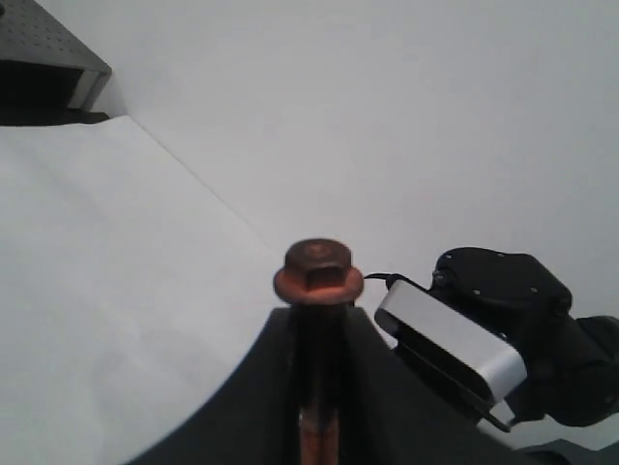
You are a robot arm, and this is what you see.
Query: The surface at <409, 192> and the copper bolt near <318, 276>: distance?
(a) 1.684 meters (b) 0.641 meters (c) 1.039 meters
Result: (b)
Query: What's the camera's distance to the copper bolt near <318, 276>?
(a) 0.045 meters (b) 0.097 meters
Result: (b)
Query: Distance of the surface at <319, 21> from the lens?
(a) 0.408 meters (b) 0.691 meters (c) 1.171 meters (d) 0.241 meters
Result: (b)
Query: Which object lies further away from the lens, the surface at <460, 431> or the surface at <74, 212>?
(a) the surface at <460, 431> (b) the surface at <74, 212>
Result: (b)
Query: How far into the scene is the surface at <409, 192>, counting from the camera?
(a) 1.166 meters (b) 0.719 meters (c) 0.444 meters (d) 1.890 meters
Result: (b)
Query: Give me the depth of the surface at <188, 199>.
(a) 1.183 meters (b) 0.732 meters
Result: (b)
Query: If I'm looking through this camera, how far away is the surface at <547, 92>?
(a) 0.992 meters (b) 0.280 meters (c) 0.427 meters (d) 0.651 meters
Result: (d)
